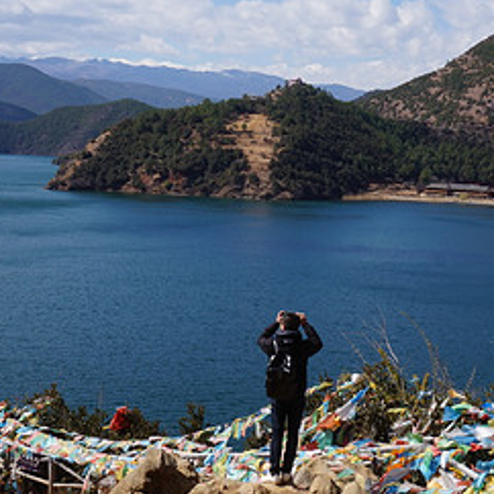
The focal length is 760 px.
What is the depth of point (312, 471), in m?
7.02
